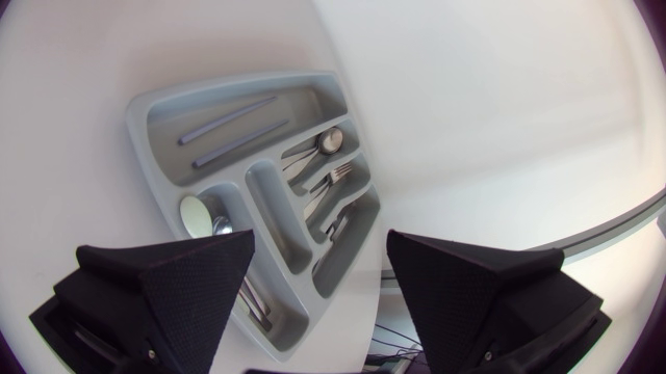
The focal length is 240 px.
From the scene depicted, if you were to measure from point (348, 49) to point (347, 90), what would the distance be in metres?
0.124

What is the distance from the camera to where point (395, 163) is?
0.682m

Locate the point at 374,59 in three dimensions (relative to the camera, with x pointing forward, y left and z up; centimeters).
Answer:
(58.6, -13.9, 31.7)

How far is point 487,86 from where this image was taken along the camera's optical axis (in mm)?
482

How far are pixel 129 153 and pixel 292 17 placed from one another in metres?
0.453

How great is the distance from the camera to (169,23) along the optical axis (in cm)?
18.4

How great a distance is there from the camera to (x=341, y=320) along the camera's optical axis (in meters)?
0.361

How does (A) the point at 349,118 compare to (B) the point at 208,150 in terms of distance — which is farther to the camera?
(A) the point at 349,118

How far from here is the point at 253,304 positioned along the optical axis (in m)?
0.216

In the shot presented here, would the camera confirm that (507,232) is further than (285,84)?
Yes

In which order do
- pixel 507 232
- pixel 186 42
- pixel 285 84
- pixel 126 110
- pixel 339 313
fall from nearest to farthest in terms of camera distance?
1. pixel 126 110
2. pixel 186 42
3. pixel 285 84
4. pixel 339 313
5. pixel 507 232

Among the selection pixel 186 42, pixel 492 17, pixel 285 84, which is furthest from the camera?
pixel 492 17

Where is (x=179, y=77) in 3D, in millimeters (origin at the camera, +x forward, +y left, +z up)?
(197, 149, 101)

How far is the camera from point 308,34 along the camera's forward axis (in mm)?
488

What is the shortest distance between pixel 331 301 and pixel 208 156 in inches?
8.82

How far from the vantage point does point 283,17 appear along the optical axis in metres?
0.405

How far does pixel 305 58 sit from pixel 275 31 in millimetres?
96

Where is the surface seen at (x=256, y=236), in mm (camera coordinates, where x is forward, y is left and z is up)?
(209, 62, -57)

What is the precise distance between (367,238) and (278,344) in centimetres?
22.7

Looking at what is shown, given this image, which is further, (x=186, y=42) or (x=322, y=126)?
(x=322, y=126)

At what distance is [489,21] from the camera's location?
1.318ft

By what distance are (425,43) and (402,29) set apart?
0.232 feet

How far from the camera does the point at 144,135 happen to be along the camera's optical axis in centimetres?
13.4
